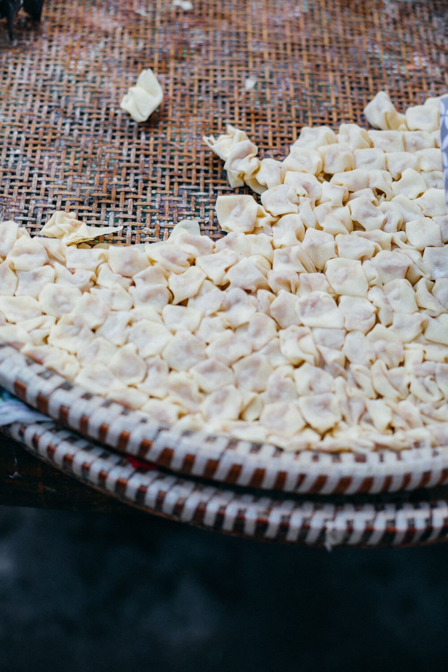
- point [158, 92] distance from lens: 66 cm
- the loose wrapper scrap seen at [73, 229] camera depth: 57 cm
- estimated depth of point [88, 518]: 57 cm
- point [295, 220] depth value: 55 cm
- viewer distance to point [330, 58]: 71 cm
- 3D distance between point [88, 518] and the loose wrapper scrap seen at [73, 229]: 23 cm
